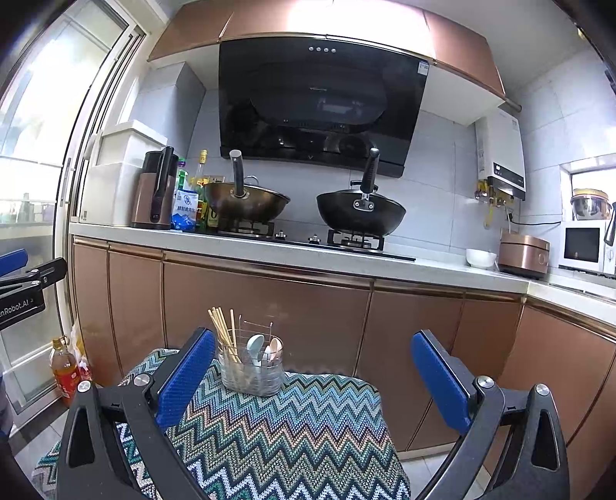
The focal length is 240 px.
- Going by depth from the camera, is pixel column 284, row 120 the nearer one relative to pixel column 192, row 268? Return a boolean.
- false
- Please tell me the depth of pixel column 321, row 258 as seen from the camera.
- 558 mm
- Find the distance between pixel column 330, row 424 and the camera.
- 405 mm
- Pixel column 156, row 365 — depth?
- 473 mm
- Which is further off, pixel column 322, row 230 or pixel column 349, row 229?
- pixel column 322, row 230
